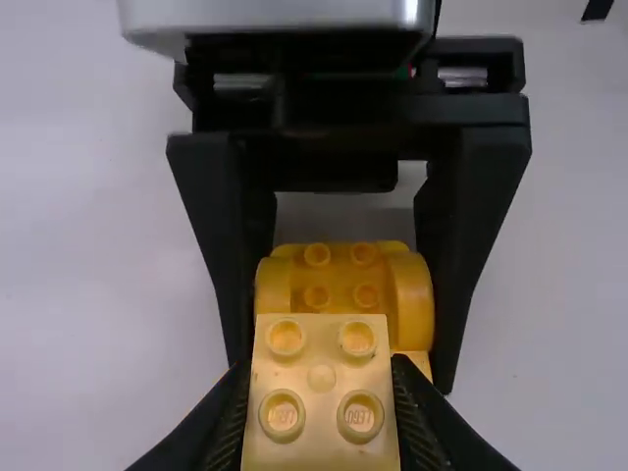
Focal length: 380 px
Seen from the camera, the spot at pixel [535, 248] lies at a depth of 16.3cm.
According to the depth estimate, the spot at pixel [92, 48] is 26.3cm from the camera.
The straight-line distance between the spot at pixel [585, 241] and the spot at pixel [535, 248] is 2.3cm.
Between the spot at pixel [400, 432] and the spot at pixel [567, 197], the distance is 15.1cm.
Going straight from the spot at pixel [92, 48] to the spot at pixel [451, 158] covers 27.4cm.
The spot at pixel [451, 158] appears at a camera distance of 10.7cm.
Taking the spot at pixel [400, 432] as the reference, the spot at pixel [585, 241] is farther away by 8.3cm.
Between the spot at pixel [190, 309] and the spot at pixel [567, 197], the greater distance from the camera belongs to the spot at pixel [567, 197].
